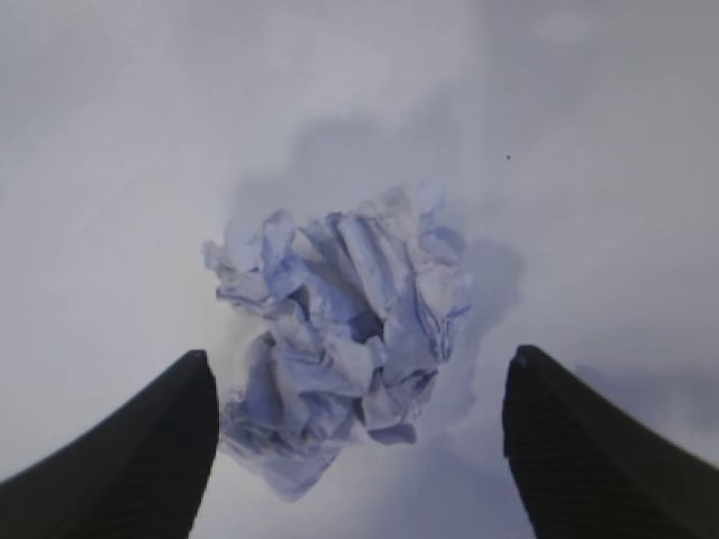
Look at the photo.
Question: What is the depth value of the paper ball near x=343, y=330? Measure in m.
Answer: 0.124

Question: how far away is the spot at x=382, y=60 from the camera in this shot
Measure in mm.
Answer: 158

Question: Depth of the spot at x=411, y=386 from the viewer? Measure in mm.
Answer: 133

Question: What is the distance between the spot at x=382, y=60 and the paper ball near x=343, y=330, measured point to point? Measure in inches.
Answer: 3.2

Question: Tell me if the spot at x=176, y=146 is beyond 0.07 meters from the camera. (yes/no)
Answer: yes

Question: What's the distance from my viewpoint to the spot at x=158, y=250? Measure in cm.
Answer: 16.5

